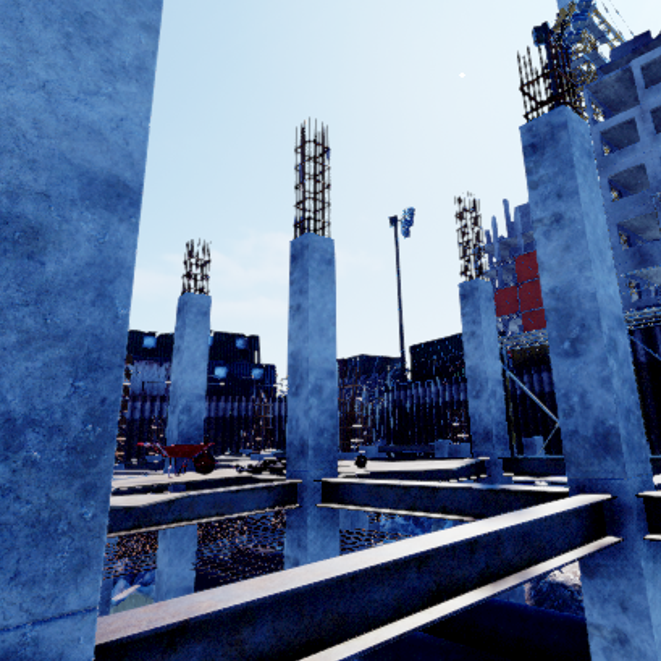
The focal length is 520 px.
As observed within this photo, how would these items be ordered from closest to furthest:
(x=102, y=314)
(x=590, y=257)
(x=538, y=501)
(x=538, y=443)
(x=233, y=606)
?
(x=102, y=314) < (x=233, y=606) < (x=590, y=257) < (x=538, y=501) < (x=538, y=443)

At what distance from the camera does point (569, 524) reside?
4.39 metres

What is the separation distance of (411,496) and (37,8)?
6.49 metres

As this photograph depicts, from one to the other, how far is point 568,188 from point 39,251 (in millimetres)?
5051

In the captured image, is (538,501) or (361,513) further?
(361,513)

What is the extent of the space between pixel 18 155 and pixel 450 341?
29.4 m

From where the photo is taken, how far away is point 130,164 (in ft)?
7.44

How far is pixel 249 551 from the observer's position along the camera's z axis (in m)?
13.1

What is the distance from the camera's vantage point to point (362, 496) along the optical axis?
7859 mm

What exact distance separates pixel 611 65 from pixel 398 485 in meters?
49.8

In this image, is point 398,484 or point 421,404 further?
point 421,404

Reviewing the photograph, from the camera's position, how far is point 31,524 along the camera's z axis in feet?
6.28

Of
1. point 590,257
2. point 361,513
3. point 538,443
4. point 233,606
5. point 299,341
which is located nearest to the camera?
point 233,606

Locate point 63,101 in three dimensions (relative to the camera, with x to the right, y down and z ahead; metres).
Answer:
(-1.06, -0.93, 2.14)

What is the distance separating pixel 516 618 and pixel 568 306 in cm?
540

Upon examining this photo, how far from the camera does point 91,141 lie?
219cm

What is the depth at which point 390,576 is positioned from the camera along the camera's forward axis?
313 cm

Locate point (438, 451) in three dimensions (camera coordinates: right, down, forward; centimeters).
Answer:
(540, 578, 2547)

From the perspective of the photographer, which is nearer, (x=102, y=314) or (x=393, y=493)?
(x=102, y=314)

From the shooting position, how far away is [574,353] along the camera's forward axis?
5.10 m

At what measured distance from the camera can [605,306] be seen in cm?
502

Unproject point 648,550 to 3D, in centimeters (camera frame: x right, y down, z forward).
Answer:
(291, 199, 462)

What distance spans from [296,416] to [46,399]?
7.06 metres
